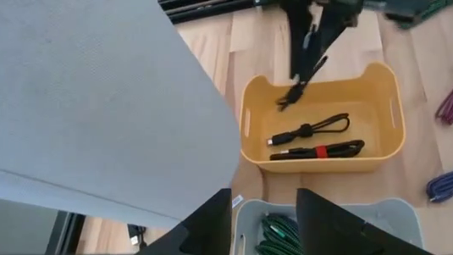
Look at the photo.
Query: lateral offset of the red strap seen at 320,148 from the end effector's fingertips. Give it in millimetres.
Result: right: 103
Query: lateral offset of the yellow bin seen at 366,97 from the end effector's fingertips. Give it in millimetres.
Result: right: 178
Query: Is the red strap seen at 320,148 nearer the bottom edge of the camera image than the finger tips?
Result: no
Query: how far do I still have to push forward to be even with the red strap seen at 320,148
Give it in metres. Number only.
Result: 0.277
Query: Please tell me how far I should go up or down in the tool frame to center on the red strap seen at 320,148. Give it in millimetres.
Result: down: 70
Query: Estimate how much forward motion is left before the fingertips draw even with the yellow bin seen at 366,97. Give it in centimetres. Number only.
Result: 32.2
